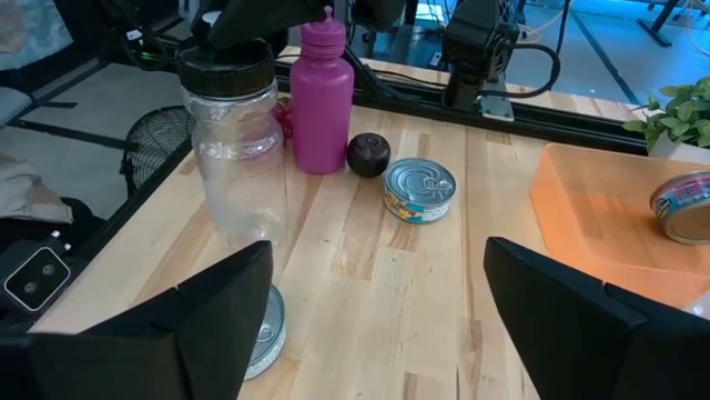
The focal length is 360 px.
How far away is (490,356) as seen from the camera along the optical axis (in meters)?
0.32

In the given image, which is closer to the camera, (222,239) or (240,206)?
(240,206)

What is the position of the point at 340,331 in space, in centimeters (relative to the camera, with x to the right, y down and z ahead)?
(-1.2, 12.1, 32.3)

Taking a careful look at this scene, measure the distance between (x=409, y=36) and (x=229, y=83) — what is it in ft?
9.80

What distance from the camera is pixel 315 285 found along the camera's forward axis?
1.168ft

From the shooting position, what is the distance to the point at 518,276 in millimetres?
89

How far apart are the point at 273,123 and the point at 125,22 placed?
19.90 inches

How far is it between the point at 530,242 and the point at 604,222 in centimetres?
11.6

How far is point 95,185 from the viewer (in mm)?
1613

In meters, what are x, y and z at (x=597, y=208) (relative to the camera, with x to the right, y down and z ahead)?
(0.319, 0.016, 0.468)

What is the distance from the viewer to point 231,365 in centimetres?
7.8

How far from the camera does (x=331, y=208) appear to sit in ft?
1.42

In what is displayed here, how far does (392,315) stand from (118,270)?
0.27 metres

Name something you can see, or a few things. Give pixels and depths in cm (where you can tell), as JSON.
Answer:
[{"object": "pink bottle", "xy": [322, 100], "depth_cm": 39.9}, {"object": "clear plastic bottle", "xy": [236, 177]}, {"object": "dark plum", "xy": [368, 155], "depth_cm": 44.7}]

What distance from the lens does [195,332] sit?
63mm

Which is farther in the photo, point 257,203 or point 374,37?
point 374,37

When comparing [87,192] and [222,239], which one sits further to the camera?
[87,192]

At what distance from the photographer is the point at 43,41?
2030mm
